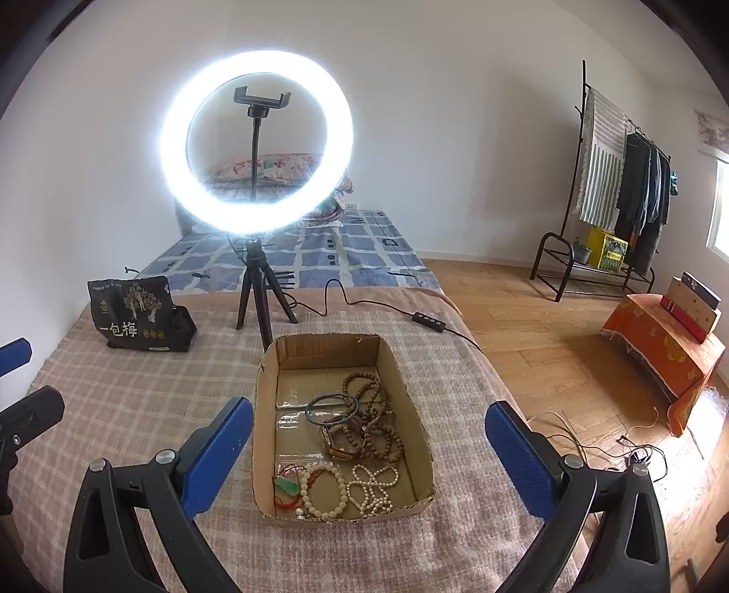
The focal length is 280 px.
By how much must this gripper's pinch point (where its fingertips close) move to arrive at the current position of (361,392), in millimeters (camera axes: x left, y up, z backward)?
(9, -70, -258)

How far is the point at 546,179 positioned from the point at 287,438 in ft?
7.296

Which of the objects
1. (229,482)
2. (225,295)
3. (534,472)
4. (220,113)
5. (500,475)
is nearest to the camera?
(534,472)

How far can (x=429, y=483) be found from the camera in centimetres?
23.3

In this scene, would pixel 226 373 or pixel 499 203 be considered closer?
pixel 226 373

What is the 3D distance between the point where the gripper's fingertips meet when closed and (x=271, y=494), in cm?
21.3

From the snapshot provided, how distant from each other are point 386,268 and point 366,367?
0.455 metres

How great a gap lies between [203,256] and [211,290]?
1.012 ft

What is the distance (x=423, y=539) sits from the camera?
22.2 cm

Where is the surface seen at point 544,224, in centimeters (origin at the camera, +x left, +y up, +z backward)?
(-137.1, 71.0, -176.6)

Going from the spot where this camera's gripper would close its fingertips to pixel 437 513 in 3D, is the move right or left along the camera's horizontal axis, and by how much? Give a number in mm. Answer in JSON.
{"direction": "right", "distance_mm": 77}

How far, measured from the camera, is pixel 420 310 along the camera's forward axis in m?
0.618

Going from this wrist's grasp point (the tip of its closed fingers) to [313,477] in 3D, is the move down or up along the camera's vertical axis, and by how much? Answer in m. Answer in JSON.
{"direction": "down", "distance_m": 0.143}

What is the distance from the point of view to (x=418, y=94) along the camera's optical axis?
125.8 cm

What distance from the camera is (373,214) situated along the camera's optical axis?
4.924ft

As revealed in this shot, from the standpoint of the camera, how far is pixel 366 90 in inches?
48.33

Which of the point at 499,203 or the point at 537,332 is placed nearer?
the point at 537,332

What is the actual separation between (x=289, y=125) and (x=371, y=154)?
51.5 cm

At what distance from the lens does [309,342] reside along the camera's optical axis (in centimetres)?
41.1

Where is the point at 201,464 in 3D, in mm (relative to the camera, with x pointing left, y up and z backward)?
(51, -45, -66)

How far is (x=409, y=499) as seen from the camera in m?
0.260

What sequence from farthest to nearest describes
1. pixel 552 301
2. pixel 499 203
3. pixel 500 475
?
pixel 499 203 → pixel 552 301 → pixel 500 475

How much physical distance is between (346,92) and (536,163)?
1372 mm

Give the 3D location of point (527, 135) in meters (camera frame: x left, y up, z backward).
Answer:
(-1.104, 1.248, -1.395)

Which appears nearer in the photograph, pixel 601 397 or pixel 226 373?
pixel 226 373

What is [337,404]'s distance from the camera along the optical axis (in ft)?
1.220

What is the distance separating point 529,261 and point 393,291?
1.789 m
